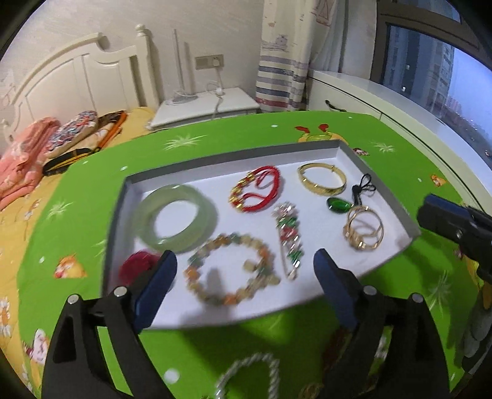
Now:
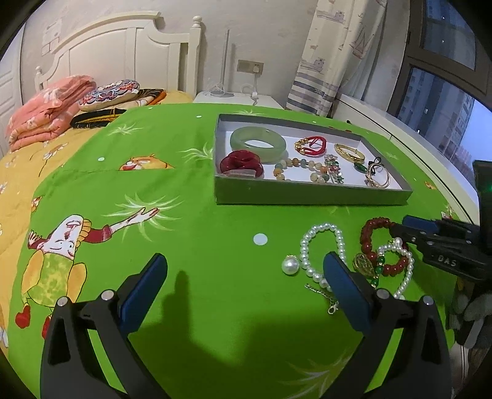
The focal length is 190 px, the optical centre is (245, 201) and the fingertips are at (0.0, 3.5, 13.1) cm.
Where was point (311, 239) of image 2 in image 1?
[231, 379]
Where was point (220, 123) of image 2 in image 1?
[131, 188]
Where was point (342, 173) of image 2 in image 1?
[304, 236]
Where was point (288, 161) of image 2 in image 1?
[210, 245]
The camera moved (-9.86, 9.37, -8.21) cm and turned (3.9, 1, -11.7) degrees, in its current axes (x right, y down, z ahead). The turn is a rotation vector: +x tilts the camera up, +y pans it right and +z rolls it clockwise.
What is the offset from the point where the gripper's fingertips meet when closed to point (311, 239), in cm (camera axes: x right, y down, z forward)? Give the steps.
In image 1: (231, 379)
Lens distortion: too large to triangulate
Depth: about 16.5 cm
Right of the camera: about 6.1 cm
Down from the camera: about 3.5 cm
Offset = (right, down, depth) - fingertips = (6.1, 3.5, 16.5) - (0.0, 3.5, 13.1) = (6.1, 0.0, 3.4) cm
Between the fingers? no
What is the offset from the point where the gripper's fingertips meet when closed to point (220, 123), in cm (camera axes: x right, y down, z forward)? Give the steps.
In image 1: (131, 188)
Lens distortion: too large to triangulate
Depth: about 27.4 cm
Right of the camera: about -3.9 cm
Down from the camera: about -12.2 cm
Offset = (right, down, depth) - fingertips = (-3.9, -12.2, 27.4) - (0.0, 3.5, 13.1) = (-3.9, -15.7, 14.3) cm
Between the fingers? no
